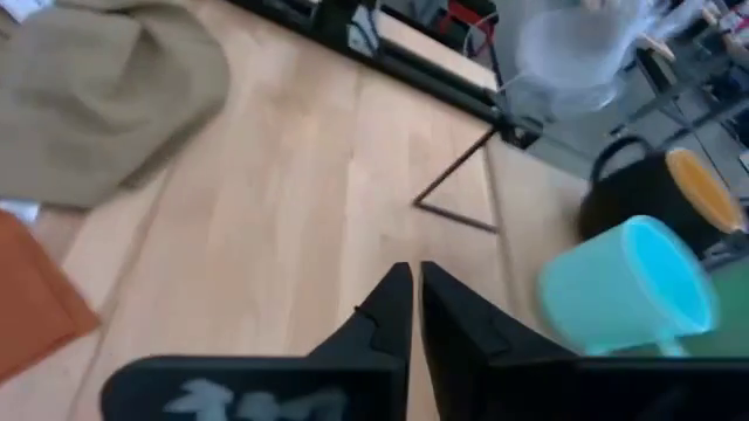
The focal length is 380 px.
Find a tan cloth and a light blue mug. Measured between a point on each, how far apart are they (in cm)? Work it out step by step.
Tan cloth: pixel (115, 69), depth ~ 36.5 cm
Light blue mug: pixel (625, 288), depth ~ 25.1 cm
Offset across the image ~ 46.3 cm
Depth offset = 36.5 - 25.1 = 11.4 cm
Distance = sqrt(offset across the image**2 + depth offset**2) = sqrt(46.3**2 + 11.4**2) = 47.7 cm
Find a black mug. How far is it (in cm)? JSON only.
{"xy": [664, 187], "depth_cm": 32.6}
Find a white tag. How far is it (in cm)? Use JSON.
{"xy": [25, 208], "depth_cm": 29.8}
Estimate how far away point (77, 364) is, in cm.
27.0
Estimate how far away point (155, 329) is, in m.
0.303
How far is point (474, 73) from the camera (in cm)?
78.2
